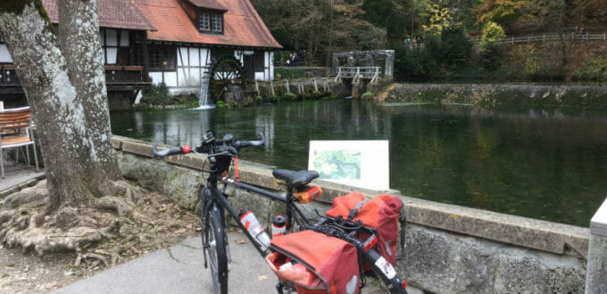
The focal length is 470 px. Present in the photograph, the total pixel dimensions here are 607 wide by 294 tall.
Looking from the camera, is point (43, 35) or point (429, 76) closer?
point (43, 35)

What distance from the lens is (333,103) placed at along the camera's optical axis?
2867 centimetres

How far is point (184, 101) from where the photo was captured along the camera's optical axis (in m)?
24.9

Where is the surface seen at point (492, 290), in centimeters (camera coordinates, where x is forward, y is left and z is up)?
(262, -105, -80)

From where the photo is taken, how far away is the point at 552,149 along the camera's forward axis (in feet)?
39.0

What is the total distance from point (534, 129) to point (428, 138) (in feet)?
13.7

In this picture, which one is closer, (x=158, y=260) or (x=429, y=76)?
(x=158, y=260)

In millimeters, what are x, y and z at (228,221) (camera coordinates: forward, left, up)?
(4359, 687, -687)

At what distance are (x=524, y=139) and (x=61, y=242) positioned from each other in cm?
1277

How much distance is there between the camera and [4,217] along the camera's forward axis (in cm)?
441

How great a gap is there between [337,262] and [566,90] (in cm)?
2458

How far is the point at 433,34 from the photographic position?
3594cm

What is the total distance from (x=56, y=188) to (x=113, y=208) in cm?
51

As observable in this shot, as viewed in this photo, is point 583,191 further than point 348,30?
No

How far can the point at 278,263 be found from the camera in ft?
6.71

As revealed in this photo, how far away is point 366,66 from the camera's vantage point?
1367 inches

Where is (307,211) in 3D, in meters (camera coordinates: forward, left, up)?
(3.58, -0.03, -0.49)

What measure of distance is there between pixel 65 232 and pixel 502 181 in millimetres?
7545

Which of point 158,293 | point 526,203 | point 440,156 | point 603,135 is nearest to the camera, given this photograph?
point 158,293

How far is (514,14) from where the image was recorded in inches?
1378

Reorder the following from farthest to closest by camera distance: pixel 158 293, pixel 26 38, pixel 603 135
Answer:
pixel 603 135, pixel 26 38, pixel 158 293

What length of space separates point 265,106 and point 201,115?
575cm

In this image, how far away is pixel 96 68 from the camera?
4922 mm
